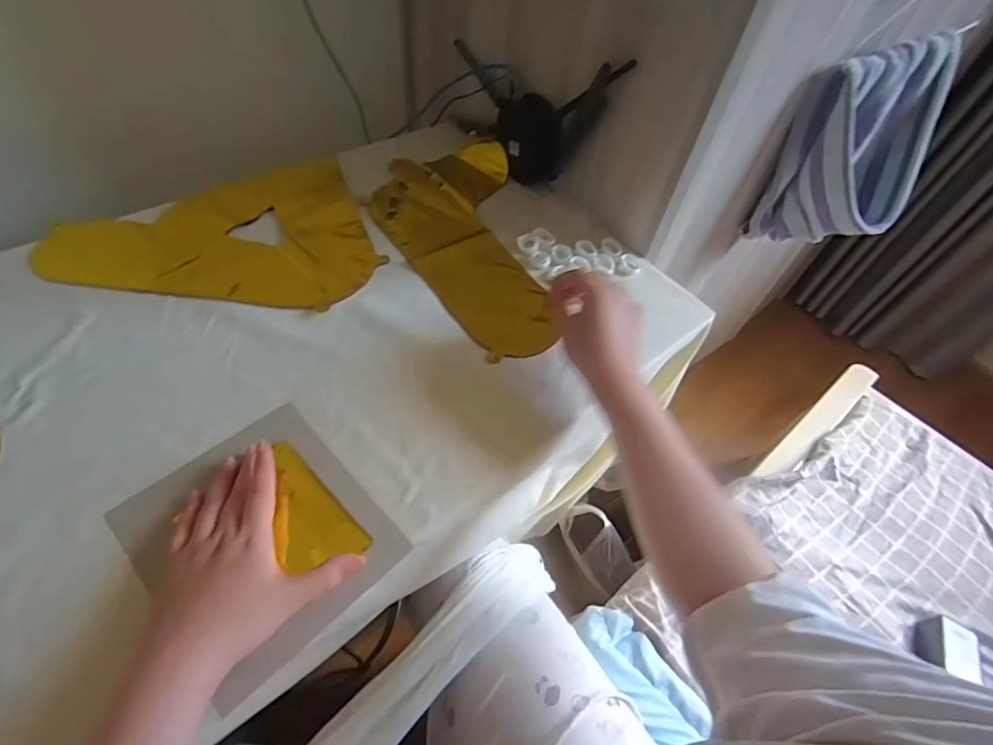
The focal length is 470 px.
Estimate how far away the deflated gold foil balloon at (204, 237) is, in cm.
61.0
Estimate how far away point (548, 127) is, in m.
0.657
